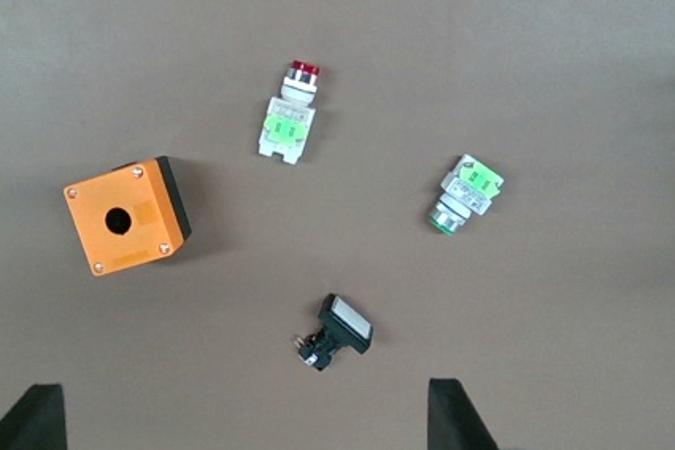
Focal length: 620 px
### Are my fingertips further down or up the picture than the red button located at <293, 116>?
In the picture, the fingertips appear further down.

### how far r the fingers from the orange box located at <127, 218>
Distance is 35.2 centimetres.

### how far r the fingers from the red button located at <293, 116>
Distance is 35.3 centimetres.

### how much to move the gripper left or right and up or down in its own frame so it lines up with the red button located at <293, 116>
Go 1.3 centimetres to the right and 7.0 centimetres up.

